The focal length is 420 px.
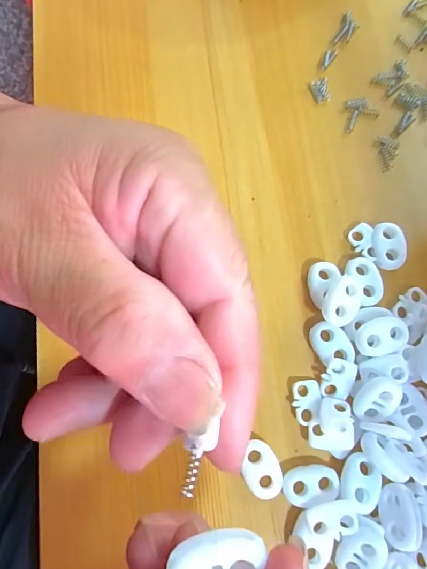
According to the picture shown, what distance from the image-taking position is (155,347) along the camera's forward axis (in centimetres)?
8.9

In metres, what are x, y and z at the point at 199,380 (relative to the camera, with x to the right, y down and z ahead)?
(-0.003, 0.021, 0.090)

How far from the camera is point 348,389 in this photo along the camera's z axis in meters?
0.17

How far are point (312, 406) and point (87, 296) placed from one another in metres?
0.12

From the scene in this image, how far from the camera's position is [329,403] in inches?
6.87

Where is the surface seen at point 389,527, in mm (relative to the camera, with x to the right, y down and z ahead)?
(66, 92, 157)

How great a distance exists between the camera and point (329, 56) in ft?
0.72

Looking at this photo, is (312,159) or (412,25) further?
(412,25)

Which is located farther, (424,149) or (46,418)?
(424,149)

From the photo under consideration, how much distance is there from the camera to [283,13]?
22.9 centimetres

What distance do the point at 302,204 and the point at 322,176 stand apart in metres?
0.02

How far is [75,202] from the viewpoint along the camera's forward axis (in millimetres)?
96

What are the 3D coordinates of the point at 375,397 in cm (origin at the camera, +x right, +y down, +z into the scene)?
(6.5, 4.5, 16.7)

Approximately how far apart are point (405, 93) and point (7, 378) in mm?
262

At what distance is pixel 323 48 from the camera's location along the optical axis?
0.728 feet

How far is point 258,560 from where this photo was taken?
0.294ft

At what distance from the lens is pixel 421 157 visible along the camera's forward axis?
20.9 cm

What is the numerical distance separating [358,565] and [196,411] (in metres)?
0.12

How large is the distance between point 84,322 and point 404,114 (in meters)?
0.20

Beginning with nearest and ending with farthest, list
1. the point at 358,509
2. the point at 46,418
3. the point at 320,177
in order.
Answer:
the point at 46,418, the point at 358,509, the point at 320,177

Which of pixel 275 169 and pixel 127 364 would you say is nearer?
pixel 127 364

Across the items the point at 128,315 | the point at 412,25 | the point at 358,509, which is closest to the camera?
the point at 128,315

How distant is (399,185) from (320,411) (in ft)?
0.38
